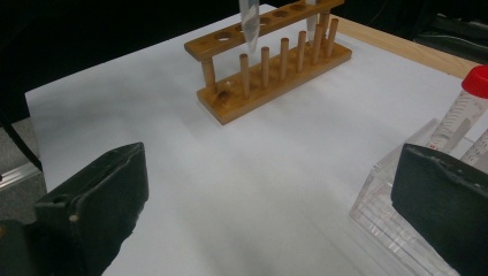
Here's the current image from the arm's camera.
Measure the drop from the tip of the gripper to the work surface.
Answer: 12.9 centimeters
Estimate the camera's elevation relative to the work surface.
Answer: 21.8 centimeters
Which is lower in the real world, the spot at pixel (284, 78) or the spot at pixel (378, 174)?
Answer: the spot at pixel (284, 78)
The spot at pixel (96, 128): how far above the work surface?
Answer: 0.0 centimeters
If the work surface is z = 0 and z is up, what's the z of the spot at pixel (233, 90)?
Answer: 1.5 centimeters
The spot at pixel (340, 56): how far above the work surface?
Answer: 1.5 centimeters
